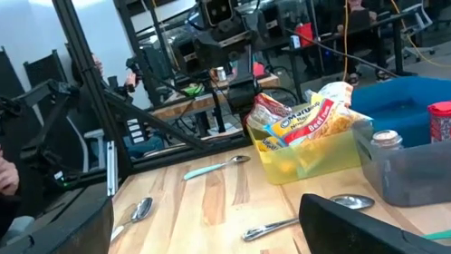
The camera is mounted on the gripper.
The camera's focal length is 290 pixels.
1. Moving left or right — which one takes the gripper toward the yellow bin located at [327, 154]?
Right
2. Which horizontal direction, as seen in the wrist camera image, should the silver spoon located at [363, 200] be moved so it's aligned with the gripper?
Left
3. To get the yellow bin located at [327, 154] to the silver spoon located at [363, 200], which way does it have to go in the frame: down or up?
Down
